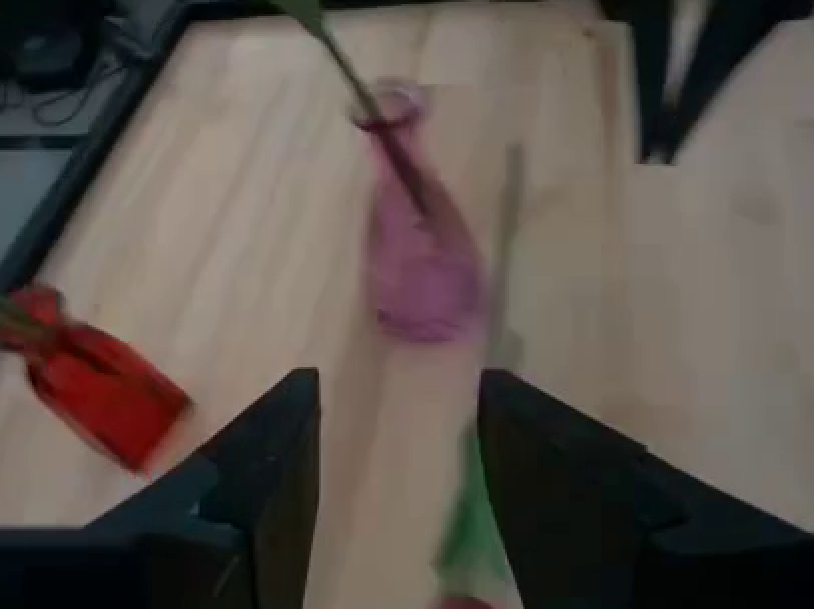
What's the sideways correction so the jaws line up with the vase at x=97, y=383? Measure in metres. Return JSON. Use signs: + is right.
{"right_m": -0.138}
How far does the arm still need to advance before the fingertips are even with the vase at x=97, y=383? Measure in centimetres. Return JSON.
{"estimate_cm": 19.3}
